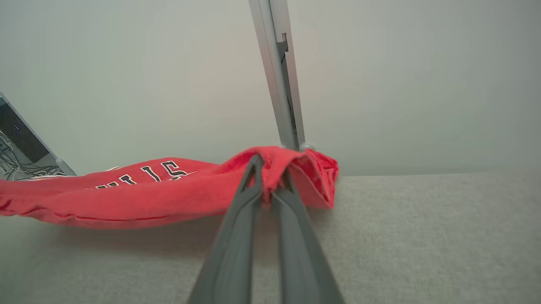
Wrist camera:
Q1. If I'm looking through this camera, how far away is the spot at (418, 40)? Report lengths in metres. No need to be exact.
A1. 0.35

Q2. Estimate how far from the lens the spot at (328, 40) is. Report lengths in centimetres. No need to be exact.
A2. 38

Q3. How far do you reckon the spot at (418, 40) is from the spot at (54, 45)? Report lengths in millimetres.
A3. 856

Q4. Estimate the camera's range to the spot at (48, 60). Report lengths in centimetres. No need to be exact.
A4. 55

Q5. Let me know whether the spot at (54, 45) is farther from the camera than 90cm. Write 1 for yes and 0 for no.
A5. 0

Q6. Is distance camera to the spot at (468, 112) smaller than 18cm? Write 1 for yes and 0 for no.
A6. 0

